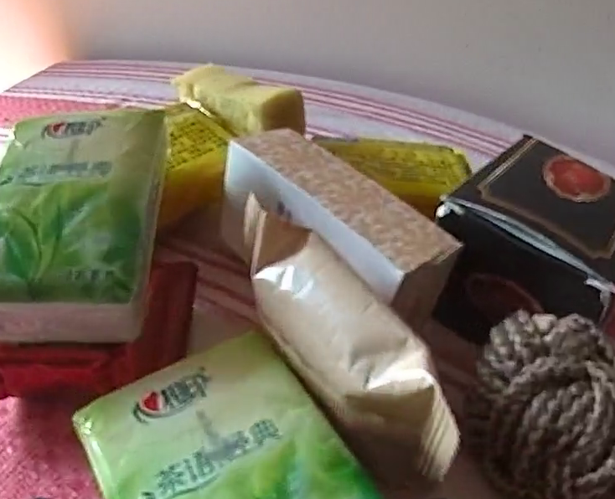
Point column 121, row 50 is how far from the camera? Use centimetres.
Approx. 48.0 cm.

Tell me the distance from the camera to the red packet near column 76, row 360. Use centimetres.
Approx. 13.5 cm.

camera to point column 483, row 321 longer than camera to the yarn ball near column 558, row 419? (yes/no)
Yes.

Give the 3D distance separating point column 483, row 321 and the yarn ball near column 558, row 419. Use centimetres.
Approx. 5.1 cm.

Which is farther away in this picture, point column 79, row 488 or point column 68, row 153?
Point column 68, row 153.

